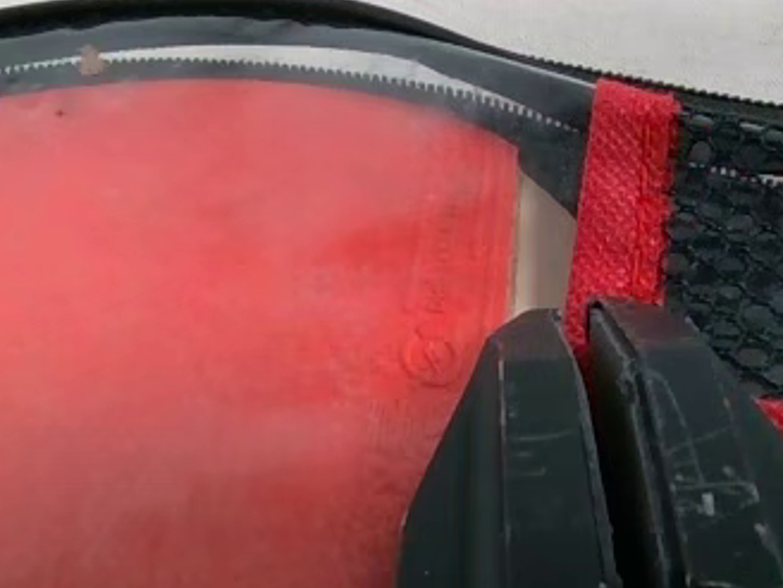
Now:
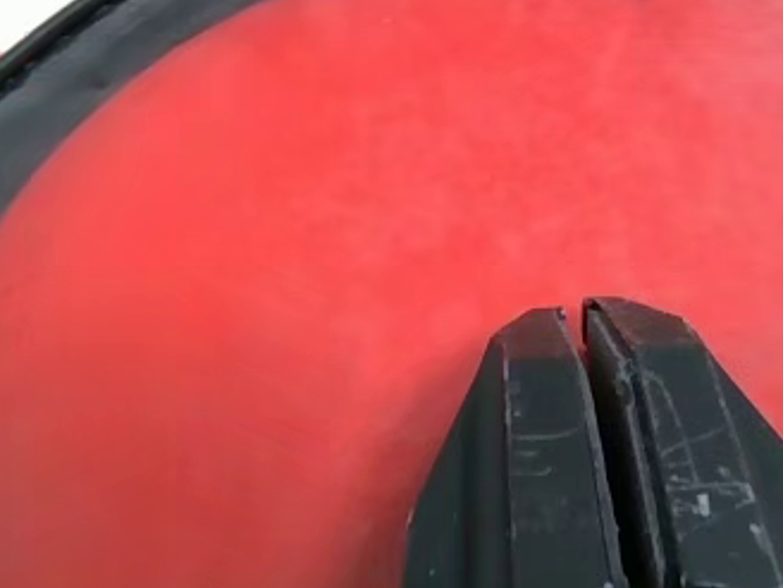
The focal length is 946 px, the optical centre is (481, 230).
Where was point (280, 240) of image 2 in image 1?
out of view
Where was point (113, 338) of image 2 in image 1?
out of view
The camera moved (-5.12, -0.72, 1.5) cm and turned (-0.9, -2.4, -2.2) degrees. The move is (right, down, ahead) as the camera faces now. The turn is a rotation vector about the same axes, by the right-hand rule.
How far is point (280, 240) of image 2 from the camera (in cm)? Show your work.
In image 1: out of view, so can't triangulate
Depth by eye ≈ 12.3 cm
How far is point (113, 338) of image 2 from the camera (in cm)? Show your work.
In image 1: out of view, so can't triangulate
Depth by eye ≈ 11.4 cm
